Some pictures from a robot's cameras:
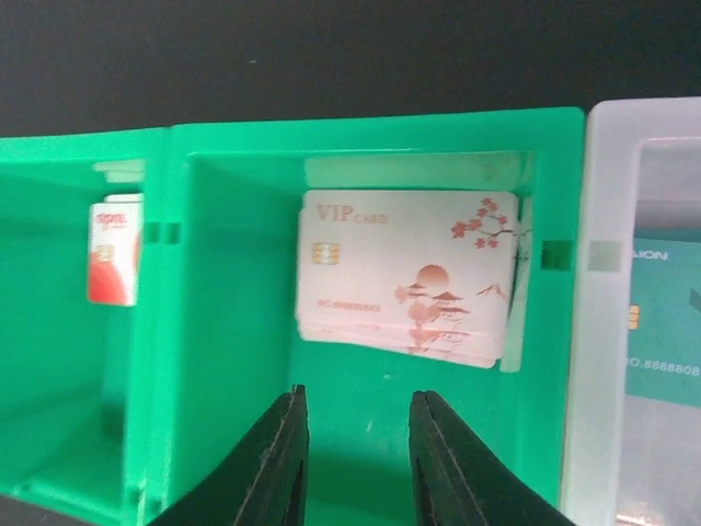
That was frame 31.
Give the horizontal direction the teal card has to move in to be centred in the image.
left
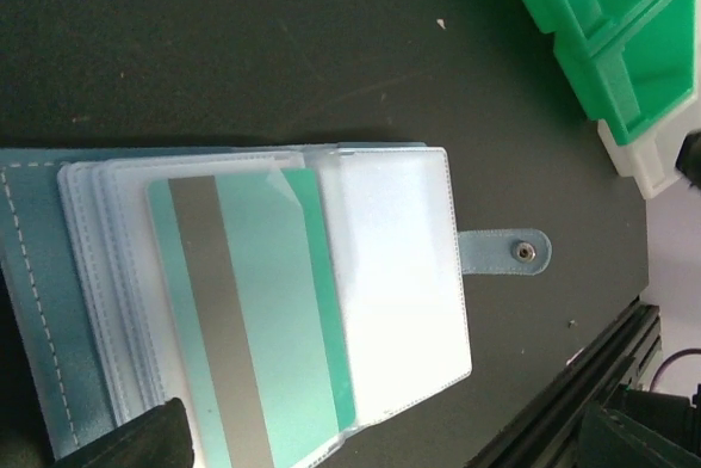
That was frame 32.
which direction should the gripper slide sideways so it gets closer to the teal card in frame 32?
left
